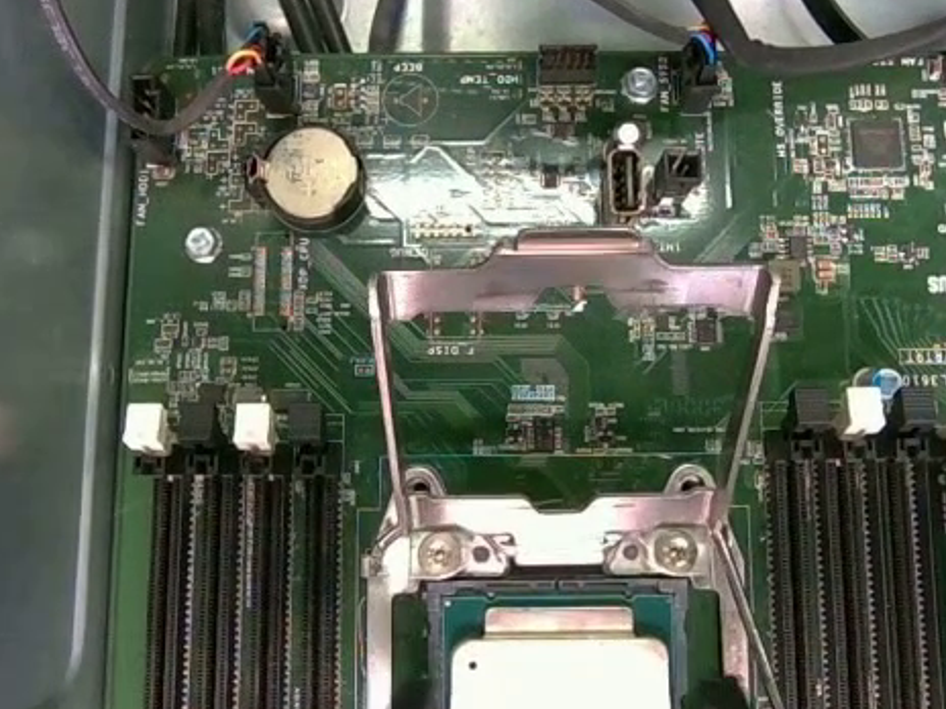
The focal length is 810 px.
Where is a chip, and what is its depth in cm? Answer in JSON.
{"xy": [875, 137], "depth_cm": 17.6}
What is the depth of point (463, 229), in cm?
17.4
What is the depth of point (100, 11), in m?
0.166
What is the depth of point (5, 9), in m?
0.136
